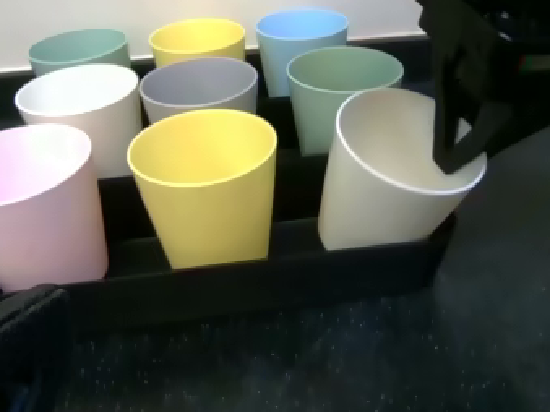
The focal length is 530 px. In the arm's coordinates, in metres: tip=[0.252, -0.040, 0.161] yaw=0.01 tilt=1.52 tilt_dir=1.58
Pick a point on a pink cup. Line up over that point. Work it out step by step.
Pink cup: pixel (21, 205)
Spot straight below the gripper: below the picture
Gap right in the picture: about -0.130 m
Gap up in the picture: about 0.119 m
Picture right, in the arm's axes = (cos(yaw), sin(yaw)) = (cos(0.01), sin(0.01)) = (1.000, 0.010)
Picture up, in the arm's axes = (-sin(yaw), cos(yaw)) = (-0.010, 1.000)
Move = gap right * picture right + gap up * picture up = -0.130 * (1.000, 0.010) + 0.119 * (-0.010, 1.000) = (-0.131, 0.118) m
Goal = tip + move = (0.252, -0.040) + (-0.131, 0.118) = (0.121, 0.078) m
Distance to move = sqrt((-0.131)^2 + 0.118^2) = 0.176 m
Lined up before moving (within 0.02 m)? 0.176 >= 0.02, so no
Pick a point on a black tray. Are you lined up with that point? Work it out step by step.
Black tray: pixel (211, 289)
Spot straight below the gripper: below the picture
Gap right in the picture: about -0.053 m
Gap up in the picture: about 0.131 m
Picture right, in the arm's axes = (cos(yaw), sin(yaw)) = (cos(0.01), sin(0.01)) = (1.000, 0.010)
Picture up, in the arm's axes = (-sin(yaw), cos(yaw)) = (-0.010, 1.000)
Move = gap right * picture right + gap up * picture up = -0.053 * (1.000, 0.010) + 0.131 * (-0.010, 1.000) = (-0.054, 0.130) m
Goal = tip + move = (0.252, -0.040) + (-0.054, 0.130) = (0.198, 0.090) m
Distance to move = sqrt((-0.054)^2 + 0.130^2) = 0.141 m
Lined up (within 0.02 m)? 0.141 >= 0.02, so no
